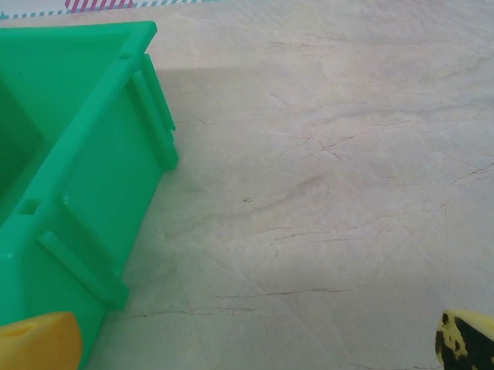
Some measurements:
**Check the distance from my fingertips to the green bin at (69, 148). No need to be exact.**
9 cm

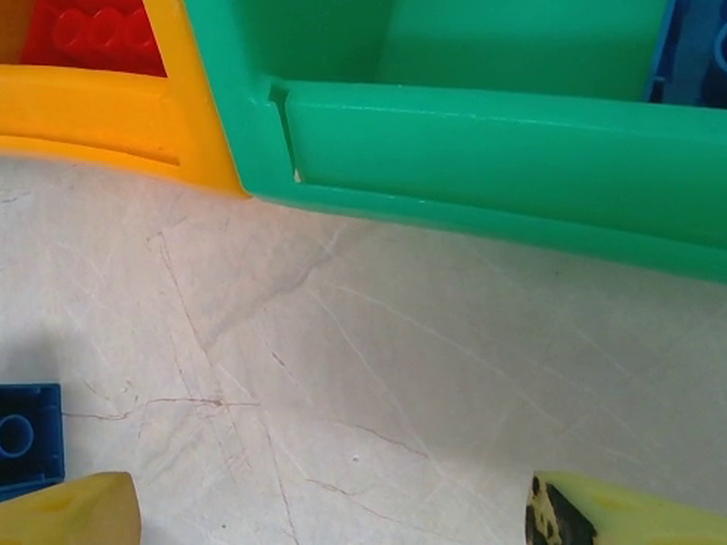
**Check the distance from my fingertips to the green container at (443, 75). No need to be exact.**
11 cm

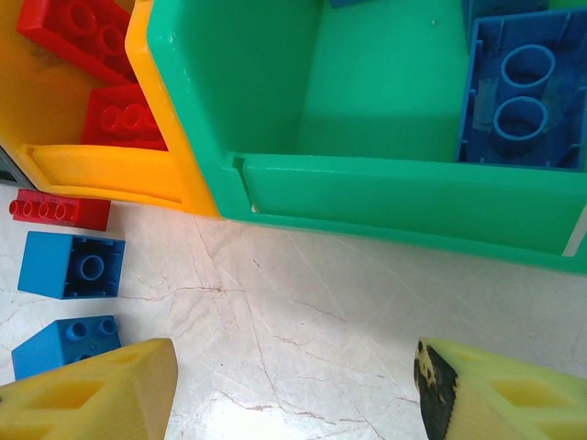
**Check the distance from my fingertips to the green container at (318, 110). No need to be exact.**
10 cm

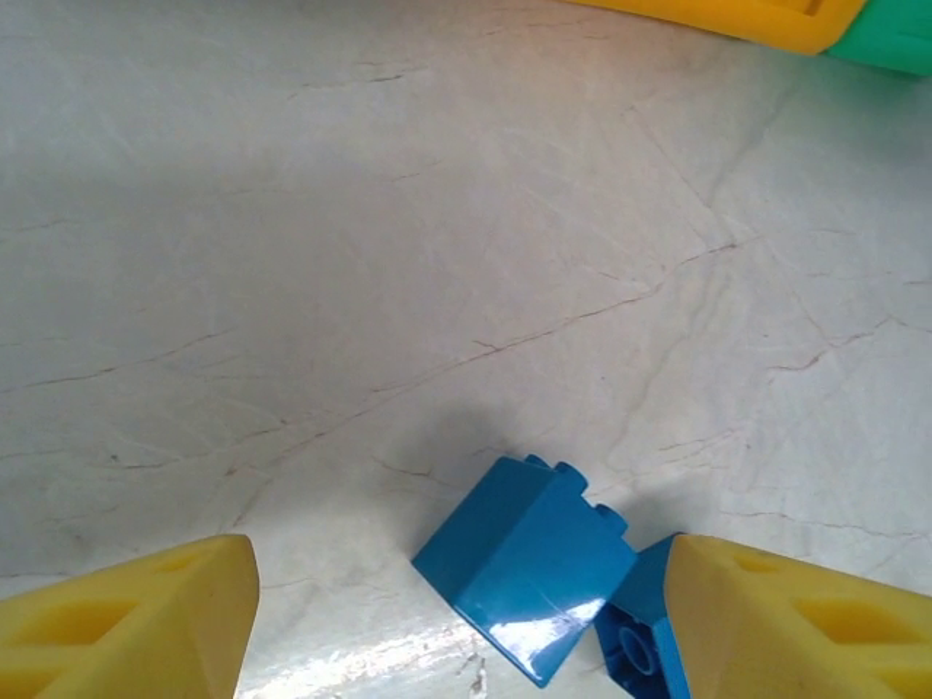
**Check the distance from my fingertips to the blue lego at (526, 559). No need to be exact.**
4 cm

